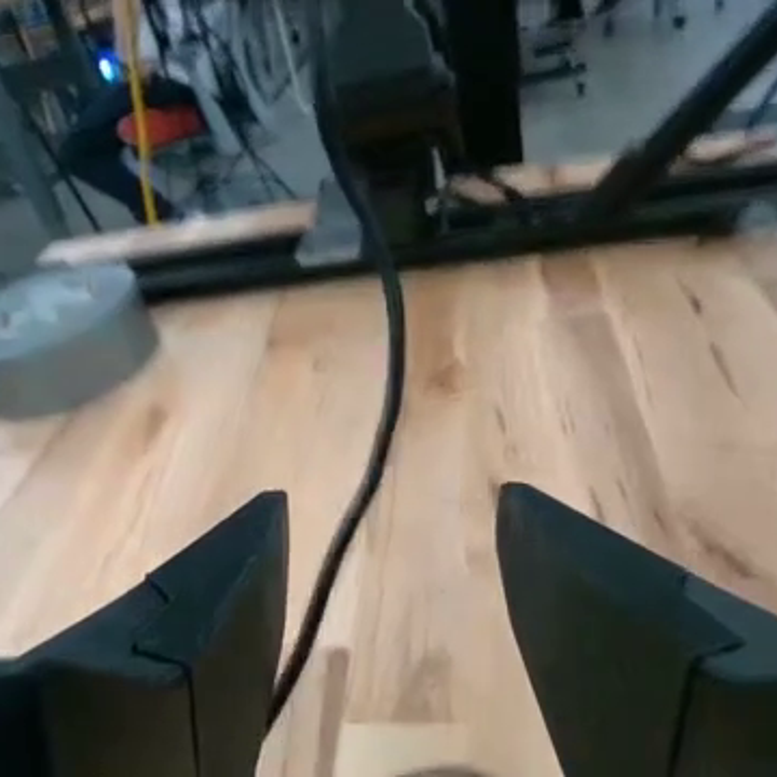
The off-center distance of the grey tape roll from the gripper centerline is 0.20 m left.
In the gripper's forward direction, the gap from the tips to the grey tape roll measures 0.34 m.
